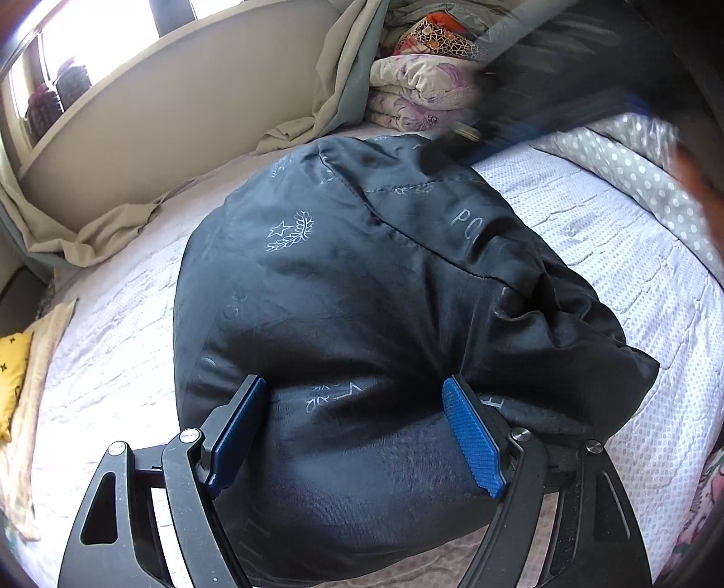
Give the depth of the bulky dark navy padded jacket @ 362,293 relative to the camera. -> 10.9 cm.
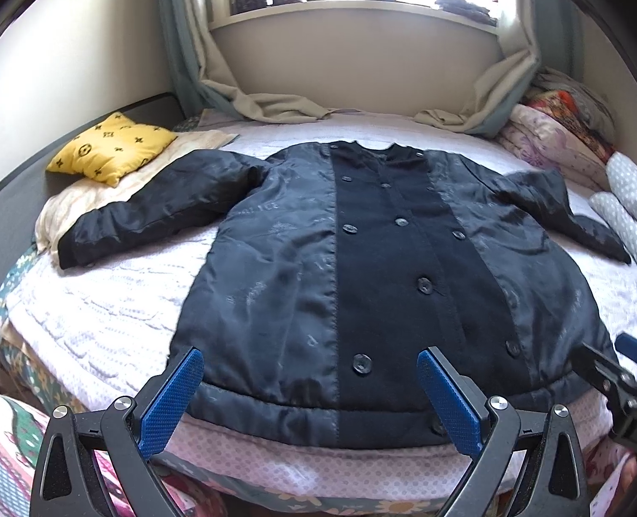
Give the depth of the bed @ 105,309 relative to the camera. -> 23.6 cm.
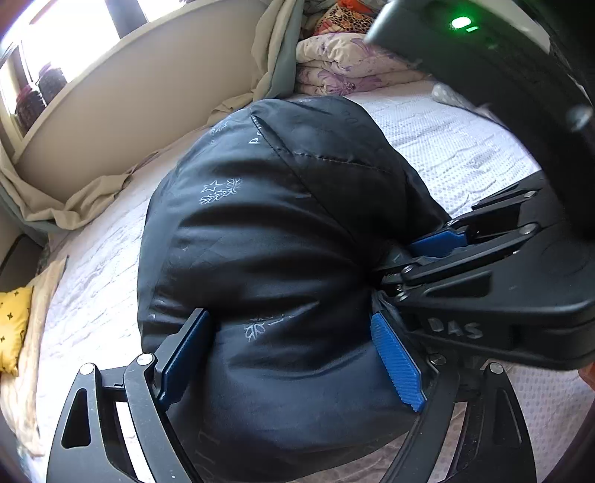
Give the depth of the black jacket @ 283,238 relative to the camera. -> 10.9 cm.
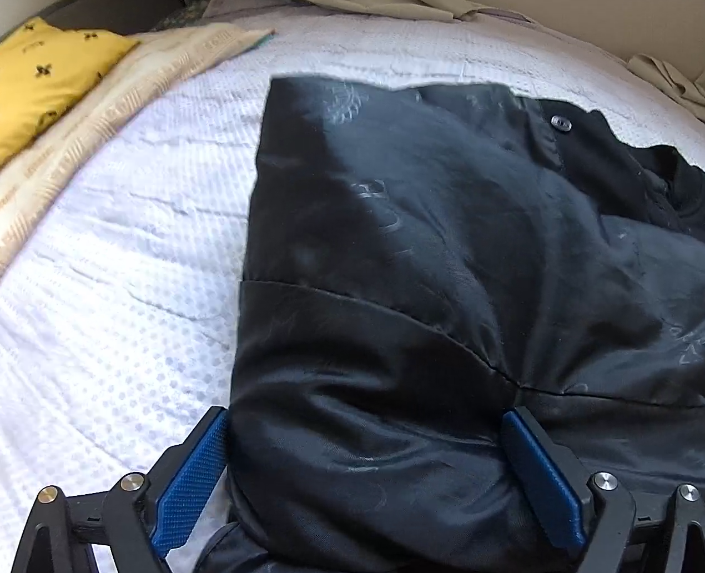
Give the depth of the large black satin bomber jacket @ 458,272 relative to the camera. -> 9.5 cm.
